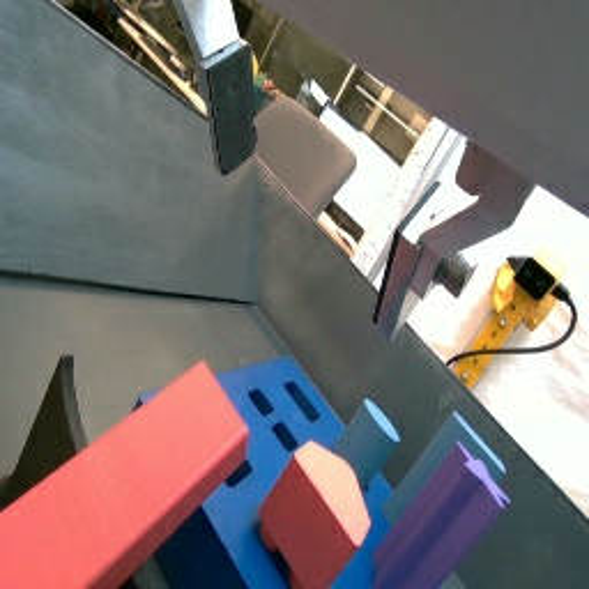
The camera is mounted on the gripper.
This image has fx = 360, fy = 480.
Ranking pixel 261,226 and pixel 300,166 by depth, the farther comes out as pixel 300,166.
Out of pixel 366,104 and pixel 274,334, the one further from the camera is pixel 366,104.
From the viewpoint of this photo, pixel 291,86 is 485.4 cm away.
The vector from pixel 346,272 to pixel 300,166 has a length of 54.9 cm.
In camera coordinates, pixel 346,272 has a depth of 58.3 cm.
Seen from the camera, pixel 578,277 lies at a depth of 53.0 cm.
